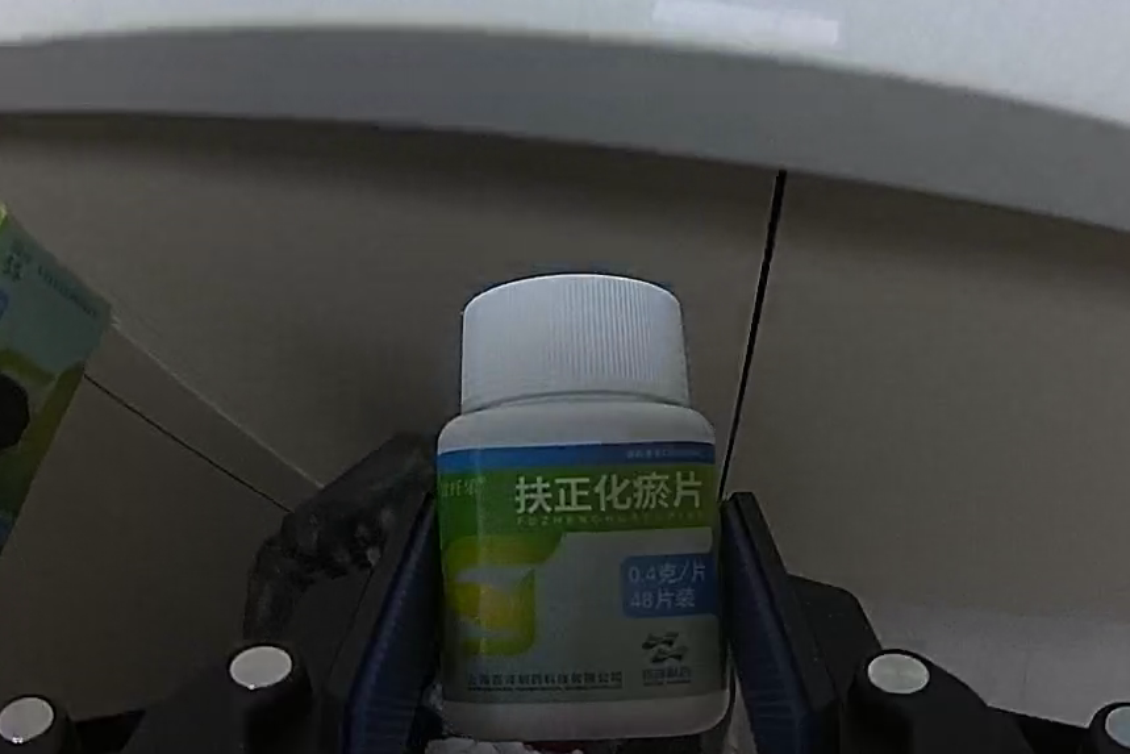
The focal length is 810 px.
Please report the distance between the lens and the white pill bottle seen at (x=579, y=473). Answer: About 102 millimeters from the camera.
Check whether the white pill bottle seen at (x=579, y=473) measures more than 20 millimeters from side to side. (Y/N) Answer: Y.
